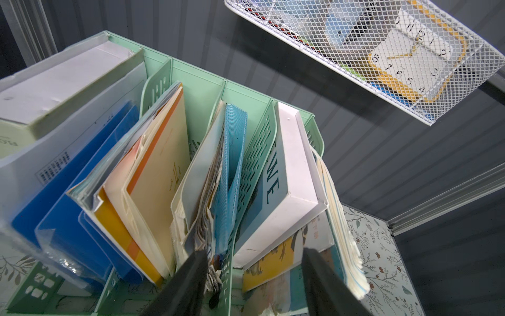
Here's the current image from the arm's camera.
[INFO] sideways move to the mint green file organiser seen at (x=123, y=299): 20.1 cm to the left
[INFO] end effector advance needed to reach the mint green file organiser: 9.1 cm
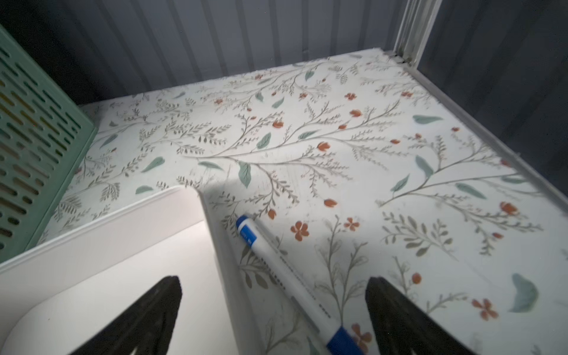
[INFO] sideways move to the blue-capped marker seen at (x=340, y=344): 3.8 cm to the right
